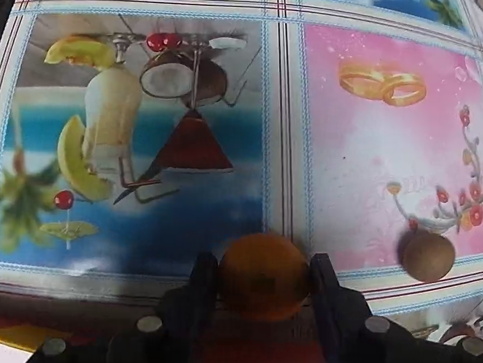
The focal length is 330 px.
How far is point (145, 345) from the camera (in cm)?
7.0
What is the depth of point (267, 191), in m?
0.142
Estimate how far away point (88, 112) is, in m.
0.131
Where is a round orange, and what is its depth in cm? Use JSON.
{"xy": [262, 270], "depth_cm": 11.0}
